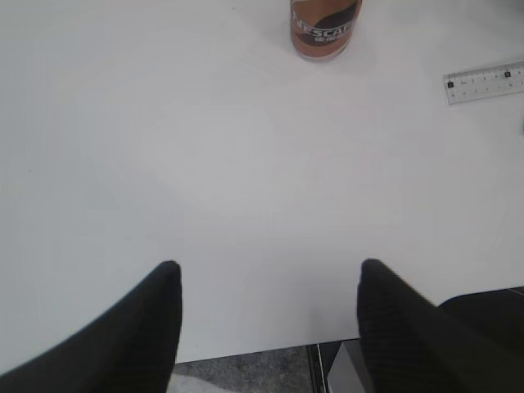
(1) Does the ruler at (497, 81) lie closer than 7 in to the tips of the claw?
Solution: no
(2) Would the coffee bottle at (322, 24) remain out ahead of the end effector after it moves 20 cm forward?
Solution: yes
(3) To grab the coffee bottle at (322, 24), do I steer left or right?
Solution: right
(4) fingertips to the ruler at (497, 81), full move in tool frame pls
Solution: right by 8.4 in, then up by 1.0 in, then forward by 11.2 in
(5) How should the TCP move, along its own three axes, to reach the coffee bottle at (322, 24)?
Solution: right by 1.7 in, then up by 3.0 in, then forward by 9.4 in
